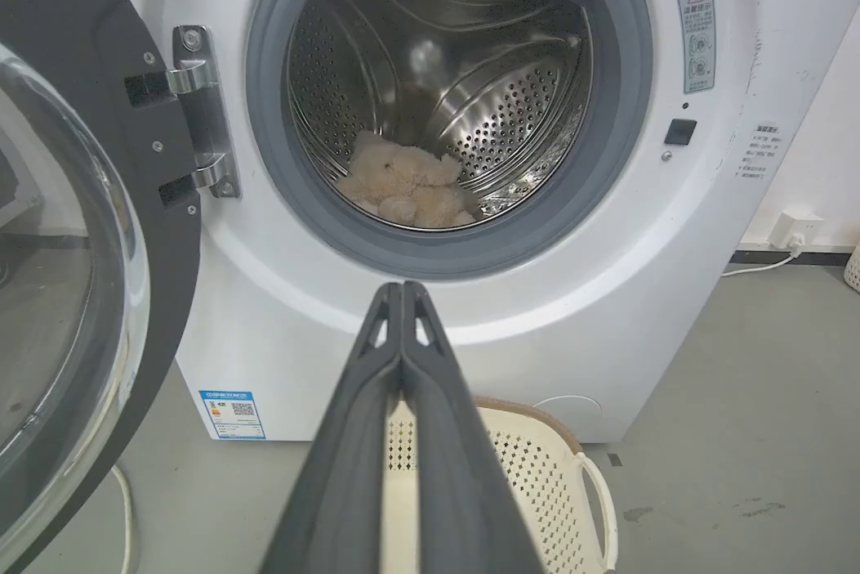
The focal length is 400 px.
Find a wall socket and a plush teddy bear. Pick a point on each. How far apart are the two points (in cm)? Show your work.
Wall socket: at (797, 221), depth ≈ 96.2 cm
Plush teddy bear: at (402, 182), depth ≈ 57.5 cm
Offset across the image ≈ 98.4 cm
Depth offset = 96.2 - 57.5 = 38.7 cm
Straight-line distance = √(offset across the image² + depth offset²) = √(98.4² + 38.7²) = 105.7 cm
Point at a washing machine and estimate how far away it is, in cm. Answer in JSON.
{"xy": [169, 102], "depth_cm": 28.2}
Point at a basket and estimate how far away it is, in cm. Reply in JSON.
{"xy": [543, 458], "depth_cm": 49.0}
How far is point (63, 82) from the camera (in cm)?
21.7
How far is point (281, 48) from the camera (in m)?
0.31
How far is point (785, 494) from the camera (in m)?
0.56
